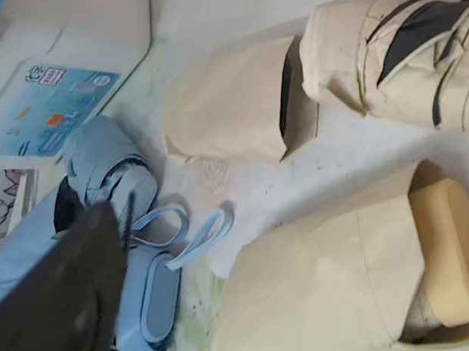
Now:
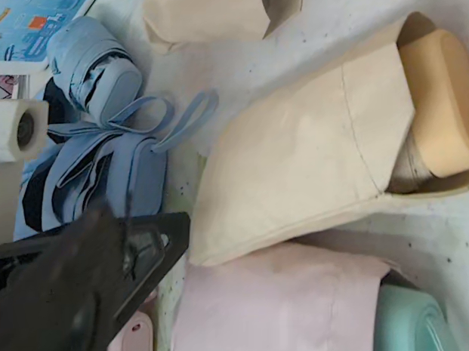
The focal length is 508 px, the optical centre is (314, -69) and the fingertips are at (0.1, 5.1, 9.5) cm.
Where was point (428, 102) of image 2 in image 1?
[437, 254]
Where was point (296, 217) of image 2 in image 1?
out of view
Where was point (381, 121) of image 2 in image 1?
[394, 272]
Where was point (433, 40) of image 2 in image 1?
[441, 191]
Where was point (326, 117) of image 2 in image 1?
[342, 261]
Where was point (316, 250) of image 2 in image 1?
out of view
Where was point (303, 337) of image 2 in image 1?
out of view
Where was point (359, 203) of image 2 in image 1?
[374, 350]
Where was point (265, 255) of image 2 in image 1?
out of view
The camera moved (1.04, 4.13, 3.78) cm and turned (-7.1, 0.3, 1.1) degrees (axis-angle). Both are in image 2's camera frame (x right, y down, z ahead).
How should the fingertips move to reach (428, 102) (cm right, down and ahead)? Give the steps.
Match in image 1: (437, 254)
Lens distortion: small, but non-square pixels can throw off triangulation
Depth by eye: about 21.6 cm
Right of the camera: about 4.9 cm
Down from the camera: about 6.7 cm
From the fingertips = (right, down, depth) - fingertips = (4.9, 6.7, 21.6) - (0.1, 5.1, 9.5) = (4.8, 1.6, 12.1) cm
Would the fingertips close on that exact spot? no
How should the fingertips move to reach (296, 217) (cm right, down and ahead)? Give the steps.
Match in image 1: out of view, so can't triangulate
Depth by eye: about 24.6 cm
Right of the camera: about -0.9 cm
Down from the camera: about 12.9 cm
From the fingertips = (right, down, depth) - fingertips = (-0.9, 12.9, 24.6) - (0.1, 5.1, 9.5) = (-1.0, 7.8, 15.1) cm
Would the fingertips close on that exact spot? no
